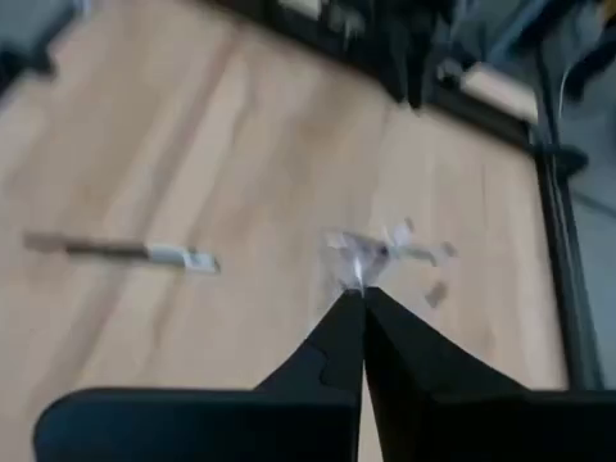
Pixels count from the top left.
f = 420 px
**How far away does the point at column 425, row 252 sit from the point where this was shot? Round it.**
About 53 centimeters.

**How far away does the point at column 94, row 226 sit from the point where this was shot? Round it.**
About 40 centimeters.

**How far away does the point at column 194, row 259 sit from the point where this was shot? Round it.**
About 42 centimeters.

